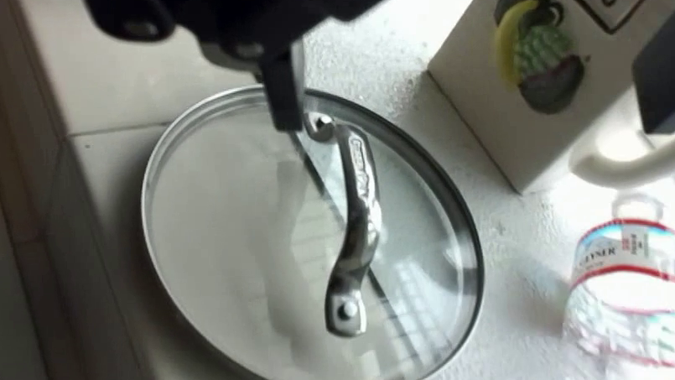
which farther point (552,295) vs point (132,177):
point (552,295)
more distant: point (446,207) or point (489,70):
point (489,70)
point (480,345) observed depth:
33.0 cm
